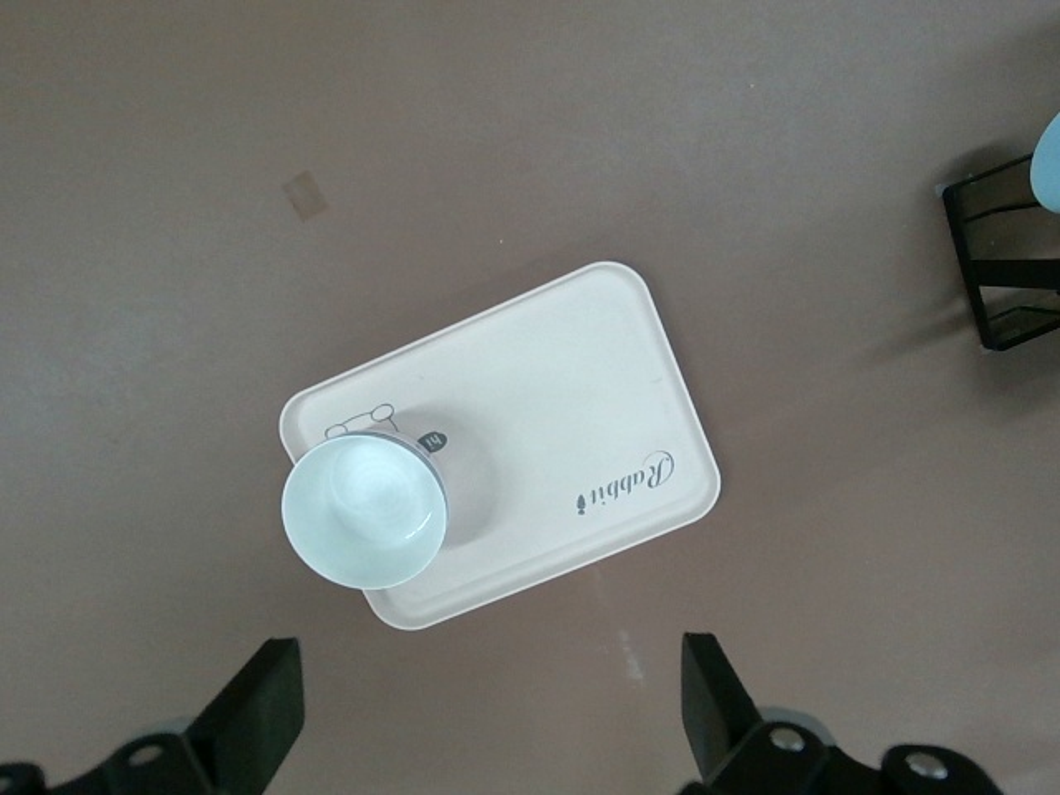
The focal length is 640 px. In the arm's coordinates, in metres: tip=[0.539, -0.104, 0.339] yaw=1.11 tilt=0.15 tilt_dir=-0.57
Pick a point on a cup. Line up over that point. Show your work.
Cup: at (366, 504)
Spot straight below the gripper: (528, 379)
Error right in the picture ≈ -0.129 m
Error up in the picture ≈ -0.095 m
Picture right, in the arm's axes = (cos(yaw), sin(yaw)) = (cos(1.11), sin(1.11)) = (0.445, 0.896)
Picture up, in the arm's axes = (-sin(yaw), cos(yaw)) = (-0.896, 0.445)
Move = error right × picture right + error up × picture up = -0.129 × (0.445, 0.896) + (-0.095) × (-0.896, 0.445) = (0.028, -0.158) m
Goal = tip + move = (0.539, -0.104) + (0.028, -0.158) = (0.567, -0.262) m
Distance to move = √(0.028² + (-0.158)²) = 0.160 m
Lined up before moving (within 0.02 m)? 0.160 ≥ 0.02, so no
